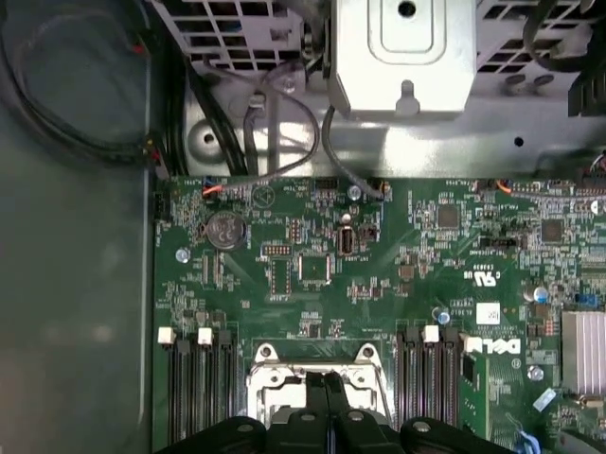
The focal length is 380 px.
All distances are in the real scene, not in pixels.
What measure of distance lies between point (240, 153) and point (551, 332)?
0.665ft

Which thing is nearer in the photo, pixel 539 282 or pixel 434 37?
pixel 434 37

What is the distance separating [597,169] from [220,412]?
24.6 cm

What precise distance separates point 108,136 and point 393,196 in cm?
14.4

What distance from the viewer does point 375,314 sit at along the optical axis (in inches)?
8.10

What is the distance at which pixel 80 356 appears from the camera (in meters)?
0.144

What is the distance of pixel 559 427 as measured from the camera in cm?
20.4

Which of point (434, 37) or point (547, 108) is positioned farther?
point (547, 108)

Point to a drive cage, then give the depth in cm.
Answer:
[402,48], 12.6 cm

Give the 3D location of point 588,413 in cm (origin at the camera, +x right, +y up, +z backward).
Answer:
(15.7, -10.1, -20.4)

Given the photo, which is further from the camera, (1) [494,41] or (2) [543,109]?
(2) [543,109]

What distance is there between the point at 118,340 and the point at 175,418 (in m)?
0.060

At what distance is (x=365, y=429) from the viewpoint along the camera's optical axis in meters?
0.102

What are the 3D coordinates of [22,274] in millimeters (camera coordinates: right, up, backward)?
(-86, -13, -114)

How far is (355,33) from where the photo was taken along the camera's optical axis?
0.416ft

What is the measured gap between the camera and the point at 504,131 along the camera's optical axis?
222mm

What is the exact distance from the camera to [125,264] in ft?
0.593

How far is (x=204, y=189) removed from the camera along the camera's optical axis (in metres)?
0.190
